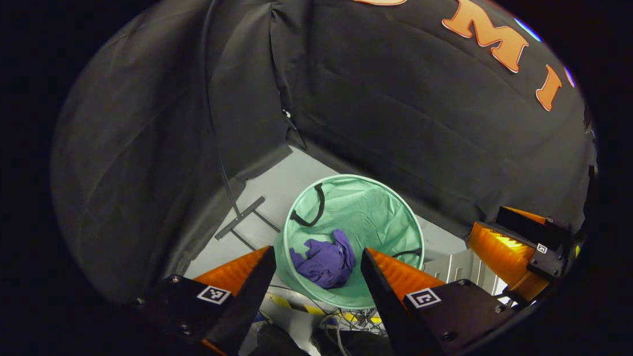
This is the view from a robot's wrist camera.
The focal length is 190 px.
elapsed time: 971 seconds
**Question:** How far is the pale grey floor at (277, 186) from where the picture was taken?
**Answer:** 96 centimeters

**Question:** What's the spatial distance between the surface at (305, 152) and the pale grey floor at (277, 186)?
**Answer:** 29 centimeters

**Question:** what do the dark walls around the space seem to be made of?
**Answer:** they look like they're made of black fabric.

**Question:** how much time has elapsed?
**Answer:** 971 seconds have elapsed.

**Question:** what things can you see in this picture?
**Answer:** there's a round hamper with a crumpled cloth in it, dark fabric walls with big letters, some cables and orange and black gripper parts.

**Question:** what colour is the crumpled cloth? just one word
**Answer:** purple

